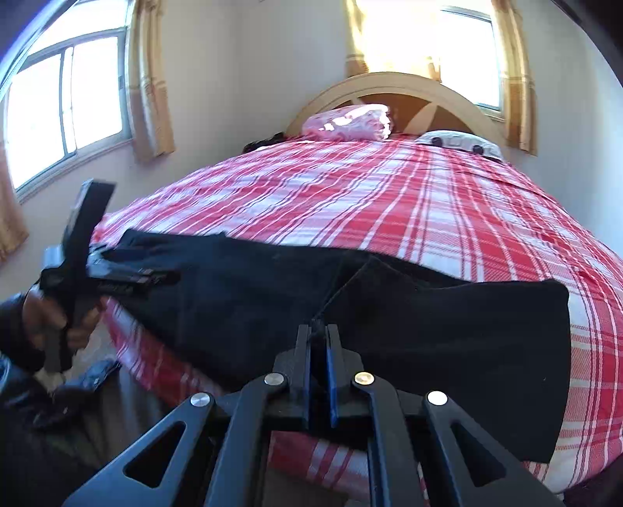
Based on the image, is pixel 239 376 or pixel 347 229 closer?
pixel 239 376

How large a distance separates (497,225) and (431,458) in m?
0.407

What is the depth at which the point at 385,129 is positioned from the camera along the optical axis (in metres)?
1.252

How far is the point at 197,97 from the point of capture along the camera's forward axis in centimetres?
138.0

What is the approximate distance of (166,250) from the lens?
12.15 inches

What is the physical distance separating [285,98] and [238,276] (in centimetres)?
208.1

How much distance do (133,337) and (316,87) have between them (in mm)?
2051

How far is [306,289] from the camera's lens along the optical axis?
0.199m

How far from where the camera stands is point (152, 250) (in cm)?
30.8

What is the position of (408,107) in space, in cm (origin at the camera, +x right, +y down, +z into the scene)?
(68.3, -116.8, 135.5)

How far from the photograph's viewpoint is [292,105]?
5.602 feet

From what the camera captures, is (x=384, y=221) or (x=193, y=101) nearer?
(x=384, y=221)

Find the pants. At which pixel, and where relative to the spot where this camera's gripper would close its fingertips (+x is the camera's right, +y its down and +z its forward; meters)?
[253,296], offset (-0.055, -0.012, 0.077)

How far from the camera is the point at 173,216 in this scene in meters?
0.461

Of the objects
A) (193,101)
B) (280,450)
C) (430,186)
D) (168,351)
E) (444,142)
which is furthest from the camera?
(193,101)

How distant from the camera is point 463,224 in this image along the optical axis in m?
0.296

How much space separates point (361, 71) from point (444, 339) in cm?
196.9

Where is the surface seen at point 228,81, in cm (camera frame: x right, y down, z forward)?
(-76.9, -167.6, 156.6)
